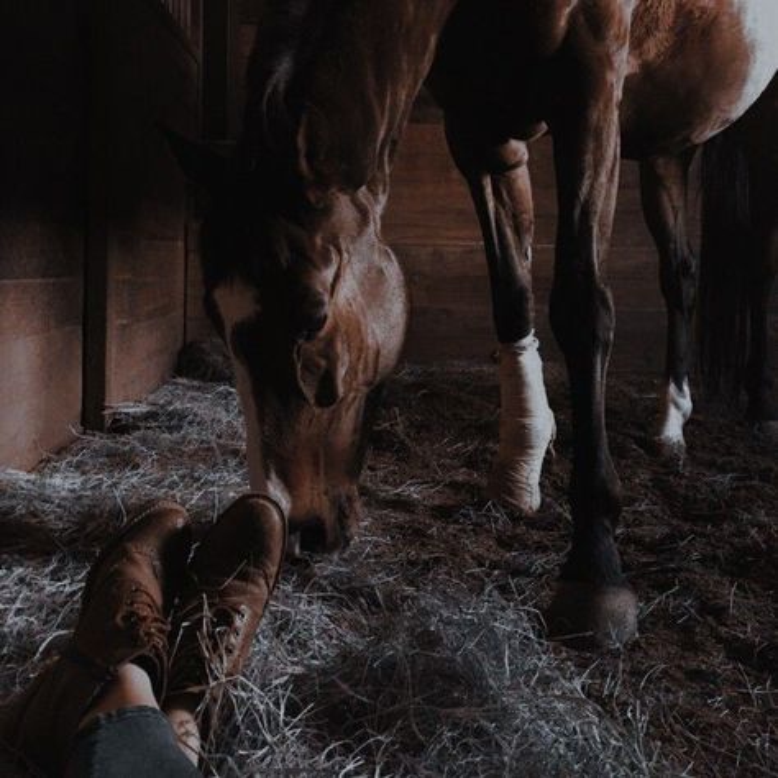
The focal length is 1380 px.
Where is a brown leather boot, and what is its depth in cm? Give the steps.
Pixel: (224, 603)
Endpoints: (186, 709), (263, 496)
Span in the image = √((263 − 186)² + (709 − 496)²) = 226 px
Actual span ≈ 24.4 cm
Distance = focal length × actual span ÷ span in the image = 1380 × 24.4 ÷ 226 = 149.0 cm
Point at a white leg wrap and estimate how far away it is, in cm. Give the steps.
Pixel: (522, 425)
Endpoints: (521, 511), (527, 335)
Span in the image = √((527 − 521)² + (511 − 335)²) = 176 px
Actual span ≈ 28.2 cm
Distance = focal length × actual span ÷ span in the image = 1380 × 28.2 ÷ 176 = 221.1 cm
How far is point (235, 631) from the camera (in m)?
1.452
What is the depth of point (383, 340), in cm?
183.2
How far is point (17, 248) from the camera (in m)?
2.037
